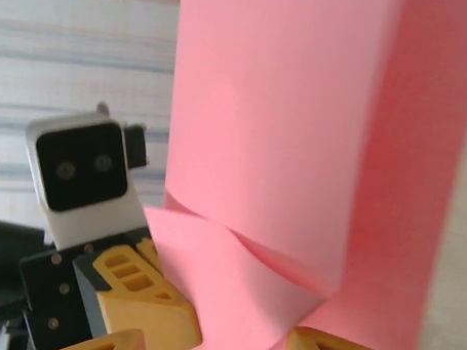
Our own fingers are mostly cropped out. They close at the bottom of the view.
The pink paper at (247,307): nearer than 5 centimetres to the end effector's fingertips? Format: JSON
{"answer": true}
